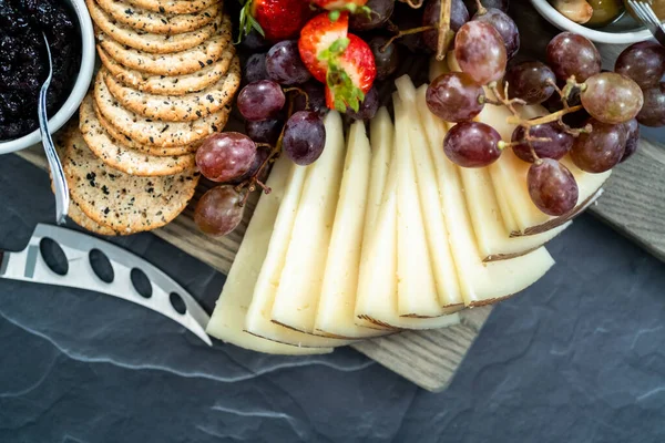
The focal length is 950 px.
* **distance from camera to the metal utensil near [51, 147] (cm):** 38
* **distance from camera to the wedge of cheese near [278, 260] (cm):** 41
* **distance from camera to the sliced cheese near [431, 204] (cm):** 40
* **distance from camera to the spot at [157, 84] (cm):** 38
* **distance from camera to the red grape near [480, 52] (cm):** 36
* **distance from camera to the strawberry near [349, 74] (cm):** 38
